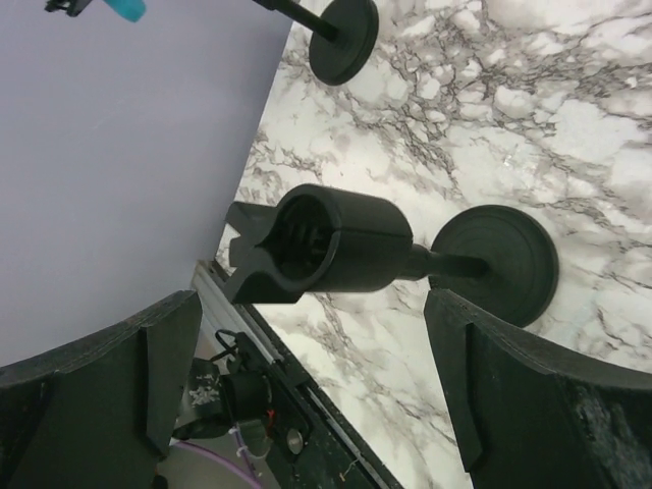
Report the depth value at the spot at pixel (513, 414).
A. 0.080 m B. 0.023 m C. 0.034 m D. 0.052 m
A.
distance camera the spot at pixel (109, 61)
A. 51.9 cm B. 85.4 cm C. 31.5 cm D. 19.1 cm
A.
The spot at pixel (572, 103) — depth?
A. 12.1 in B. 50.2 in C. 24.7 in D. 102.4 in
A.
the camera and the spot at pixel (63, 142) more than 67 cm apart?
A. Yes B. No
B.
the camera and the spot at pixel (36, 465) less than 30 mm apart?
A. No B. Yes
A.
